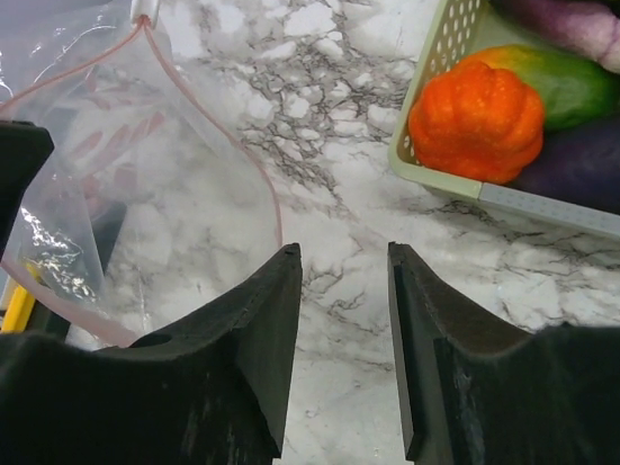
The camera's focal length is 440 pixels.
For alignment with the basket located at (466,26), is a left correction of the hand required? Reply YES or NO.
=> NO
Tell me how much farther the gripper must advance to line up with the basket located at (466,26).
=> That'd be 25.2 cm.
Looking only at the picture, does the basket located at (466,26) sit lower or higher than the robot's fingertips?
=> In the picture, the basket located at (466,26) appears higher than the robot's fingertips.
